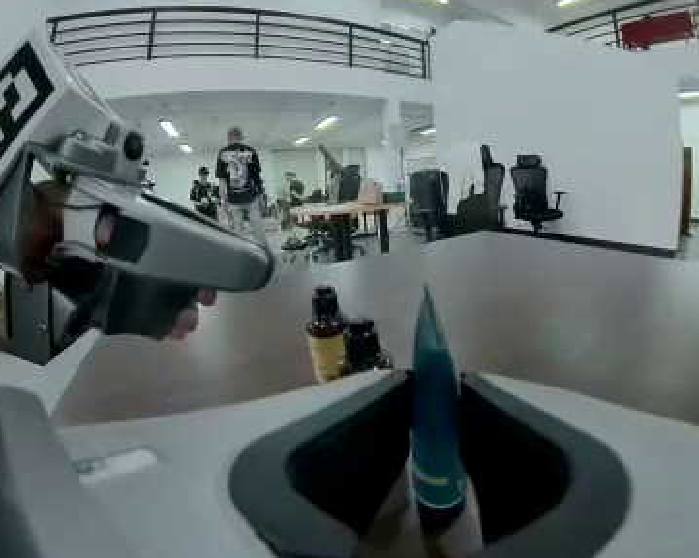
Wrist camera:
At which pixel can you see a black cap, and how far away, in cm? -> (324, 303), 20.5 cm
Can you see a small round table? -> no
